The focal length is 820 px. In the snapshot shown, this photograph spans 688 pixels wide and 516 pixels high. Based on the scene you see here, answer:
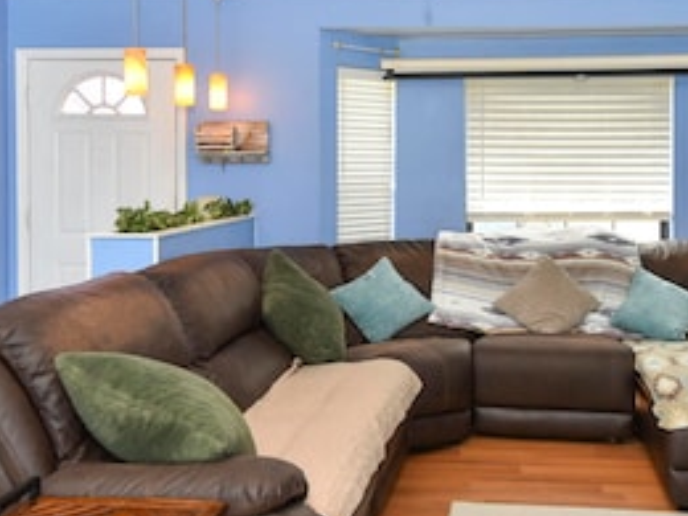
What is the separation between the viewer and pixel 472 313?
4.55 meters

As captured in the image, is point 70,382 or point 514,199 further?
point 514,199

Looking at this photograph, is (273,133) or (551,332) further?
(273,133)

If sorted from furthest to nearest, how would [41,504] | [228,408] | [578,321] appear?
[578,321] > [228,408] > [41,504]

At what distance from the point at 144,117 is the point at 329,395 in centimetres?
291

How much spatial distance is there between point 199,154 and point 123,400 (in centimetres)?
328

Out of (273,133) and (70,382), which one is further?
(273,133)

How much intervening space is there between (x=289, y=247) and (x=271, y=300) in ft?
2.87

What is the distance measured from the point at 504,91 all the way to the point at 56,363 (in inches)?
160

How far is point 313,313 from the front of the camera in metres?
3.93

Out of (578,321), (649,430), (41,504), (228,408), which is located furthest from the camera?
(578,321)

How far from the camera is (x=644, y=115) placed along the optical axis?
5412 mm

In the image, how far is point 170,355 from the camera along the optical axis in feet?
9.31

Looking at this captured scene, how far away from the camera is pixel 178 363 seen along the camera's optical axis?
114 inches

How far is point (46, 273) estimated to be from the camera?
18.3 feet

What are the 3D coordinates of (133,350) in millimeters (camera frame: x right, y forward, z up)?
(-637, 2601, -274)

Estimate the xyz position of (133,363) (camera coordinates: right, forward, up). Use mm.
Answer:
(-561, 2297, -278)

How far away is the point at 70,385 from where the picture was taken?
7.17 feet

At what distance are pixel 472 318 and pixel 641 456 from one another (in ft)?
3.63

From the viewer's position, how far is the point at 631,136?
5442mm

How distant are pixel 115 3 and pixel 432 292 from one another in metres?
2.81

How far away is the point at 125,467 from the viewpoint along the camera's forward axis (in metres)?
2.15

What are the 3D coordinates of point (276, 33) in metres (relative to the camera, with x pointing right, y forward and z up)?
(-0.43, 5.23, 1.46)
